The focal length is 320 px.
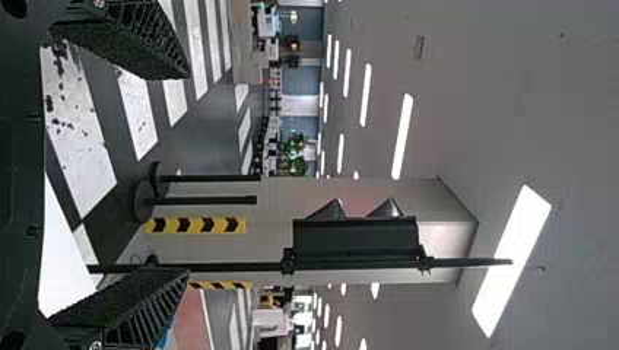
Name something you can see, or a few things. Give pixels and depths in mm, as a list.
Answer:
- black signal box (355, 242): 1780 mm

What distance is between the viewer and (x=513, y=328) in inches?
85.27

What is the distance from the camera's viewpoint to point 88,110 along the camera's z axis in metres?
1.789

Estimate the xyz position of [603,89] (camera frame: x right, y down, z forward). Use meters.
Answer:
(1.455, -0.416, 1.555)

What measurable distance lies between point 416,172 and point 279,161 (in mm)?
7314

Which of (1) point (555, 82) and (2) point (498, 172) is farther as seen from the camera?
(2) point (498, 172)

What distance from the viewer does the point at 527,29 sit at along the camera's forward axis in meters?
2.055

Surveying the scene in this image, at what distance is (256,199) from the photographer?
2435 millimetres

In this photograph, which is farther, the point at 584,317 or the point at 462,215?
the point at 462,215

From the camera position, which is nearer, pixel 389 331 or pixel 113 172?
pixel 113 172

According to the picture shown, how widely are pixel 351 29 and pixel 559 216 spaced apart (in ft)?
24.217

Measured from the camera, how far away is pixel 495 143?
2.381 m

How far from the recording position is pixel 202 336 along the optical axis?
4086mm

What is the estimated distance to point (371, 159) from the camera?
5.980 m

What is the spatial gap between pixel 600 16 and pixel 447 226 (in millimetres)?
1622

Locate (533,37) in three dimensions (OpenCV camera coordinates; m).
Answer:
(1.434, -0.876, 2.008)

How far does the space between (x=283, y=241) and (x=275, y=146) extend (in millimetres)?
7862

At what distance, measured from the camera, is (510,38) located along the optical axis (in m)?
2.220
